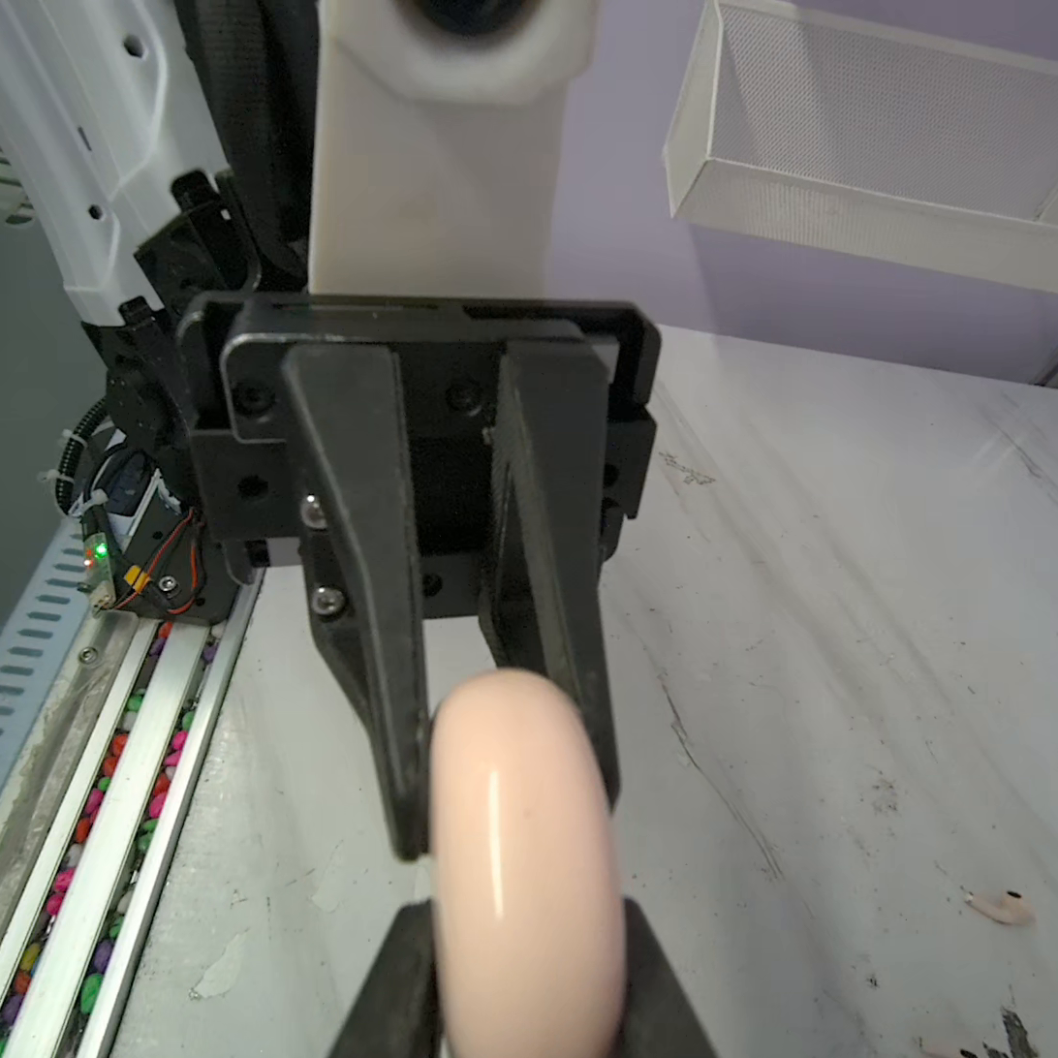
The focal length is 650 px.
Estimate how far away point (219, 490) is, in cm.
13.9
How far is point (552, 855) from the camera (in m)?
0.069
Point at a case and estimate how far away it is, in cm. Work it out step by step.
Location: (523, 804)
Opposite edges: (433, 896), (619, 886)
Size in the image = sqrt((619 - 433)^2 + (896 - 886)^2) = 186 px
Real size ≈ 2.1 cm
Distance from the camera = focal length * real size / size in the image = 650 * 2.1 / 186 = 7.3 cm
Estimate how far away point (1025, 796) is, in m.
0.405
